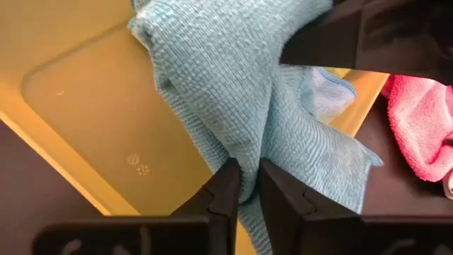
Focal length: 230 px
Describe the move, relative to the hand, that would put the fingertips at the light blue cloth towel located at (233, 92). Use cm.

Left by 0.8 cm, up by 3.7 cm, forward by 0.0 cm

